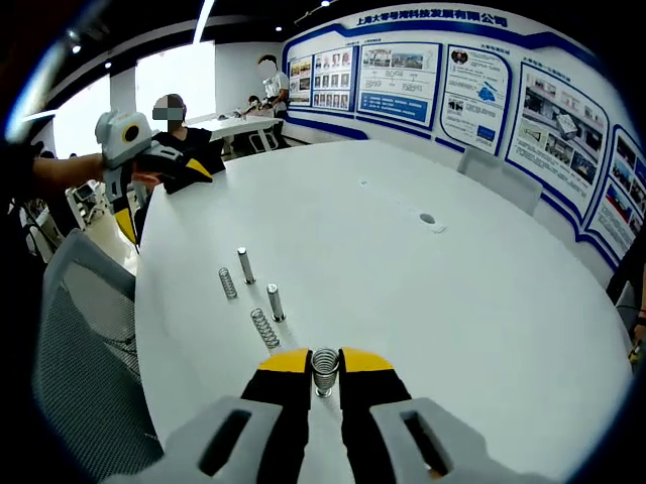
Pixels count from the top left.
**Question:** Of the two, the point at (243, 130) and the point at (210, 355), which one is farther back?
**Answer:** point at (243, 130)

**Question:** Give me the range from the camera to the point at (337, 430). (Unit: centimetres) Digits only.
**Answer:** 15

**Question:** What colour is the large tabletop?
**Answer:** White

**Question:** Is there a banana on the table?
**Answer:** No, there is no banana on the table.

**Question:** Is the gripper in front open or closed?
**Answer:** Closed on a spring

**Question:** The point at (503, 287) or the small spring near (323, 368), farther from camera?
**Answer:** point at (503, 287)

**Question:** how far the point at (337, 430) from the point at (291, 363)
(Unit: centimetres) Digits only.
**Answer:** 14

